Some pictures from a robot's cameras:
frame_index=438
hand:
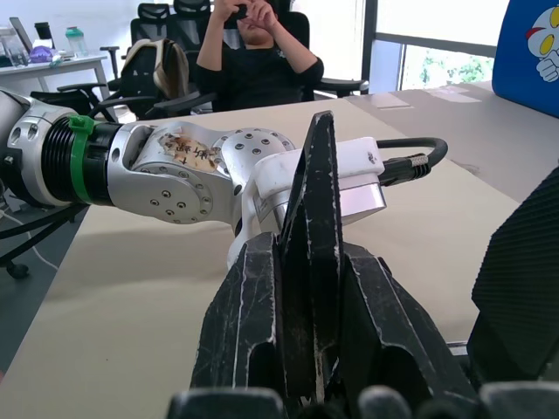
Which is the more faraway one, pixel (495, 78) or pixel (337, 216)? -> Pixel (495, 78).
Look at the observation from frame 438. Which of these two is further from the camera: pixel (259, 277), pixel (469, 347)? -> Pixel (469, 347).
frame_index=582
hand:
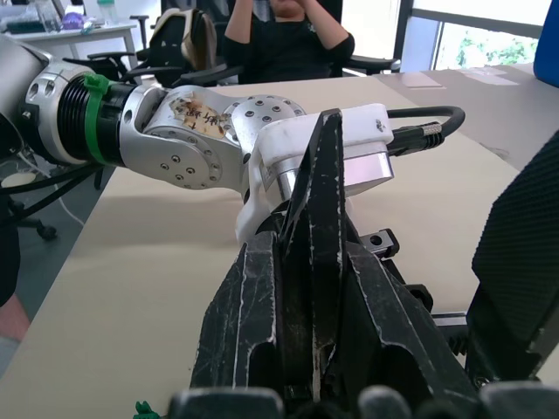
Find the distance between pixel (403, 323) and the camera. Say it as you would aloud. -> Six centimetres.
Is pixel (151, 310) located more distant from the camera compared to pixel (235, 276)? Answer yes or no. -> Yes.
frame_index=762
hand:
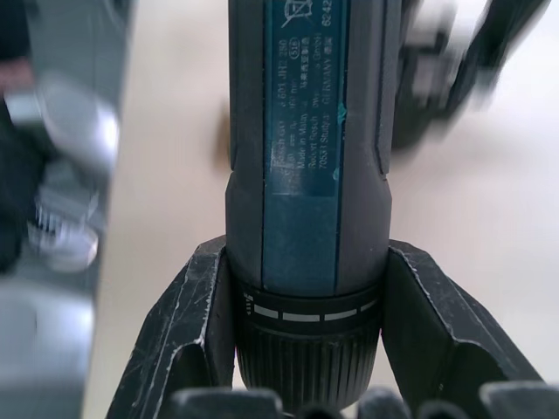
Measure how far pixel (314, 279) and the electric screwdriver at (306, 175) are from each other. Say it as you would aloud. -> Two centimetres.
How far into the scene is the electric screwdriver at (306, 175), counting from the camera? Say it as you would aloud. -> Seven centimetres.
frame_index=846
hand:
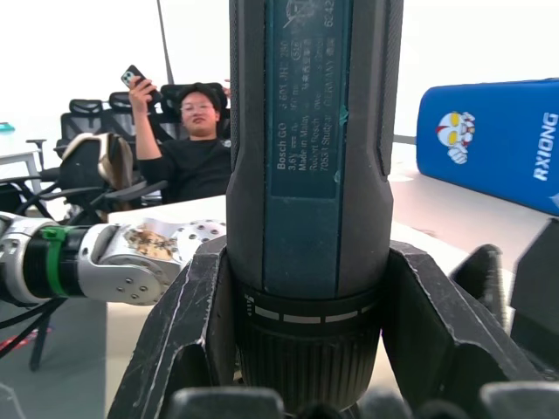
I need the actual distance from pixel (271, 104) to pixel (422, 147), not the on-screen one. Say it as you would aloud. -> Seventy-seven centimetres.
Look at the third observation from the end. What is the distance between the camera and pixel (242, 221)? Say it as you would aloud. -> Sixteen centimetres.
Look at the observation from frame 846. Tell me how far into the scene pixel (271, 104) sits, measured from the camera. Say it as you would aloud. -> Six centimetres.
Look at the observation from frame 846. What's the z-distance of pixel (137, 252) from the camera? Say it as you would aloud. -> Twenty-four centimetres.
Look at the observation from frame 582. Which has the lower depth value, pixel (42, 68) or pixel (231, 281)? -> Pixel (231, 281).
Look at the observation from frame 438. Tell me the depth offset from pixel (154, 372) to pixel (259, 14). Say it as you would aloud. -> One hundred one centimetres.
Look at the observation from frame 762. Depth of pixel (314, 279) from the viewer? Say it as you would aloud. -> Seven centimetres.
